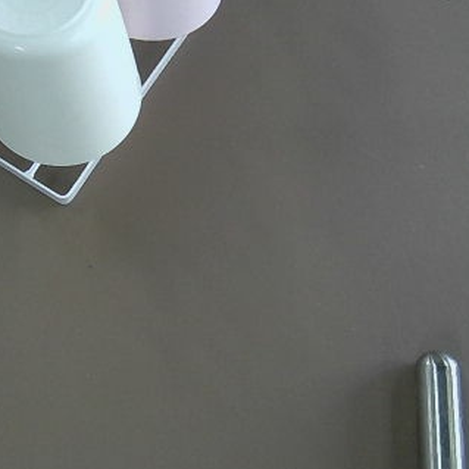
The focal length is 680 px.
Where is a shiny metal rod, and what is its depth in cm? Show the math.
Position in the image: (438, 371)
Opposite edges: (422, 464), (463, 462)
Span in pixels = sqrt((463 - 422)**2 + (464 - 462)**2) = 41 px
Actual span ~ 2.2 cm
Depth = focal length * actual span / span in pixels = 680 * 2.2 / 41 = 36.5 cm
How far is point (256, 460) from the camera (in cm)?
38.0
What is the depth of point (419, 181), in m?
0.42
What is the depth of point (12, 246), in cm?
39.3
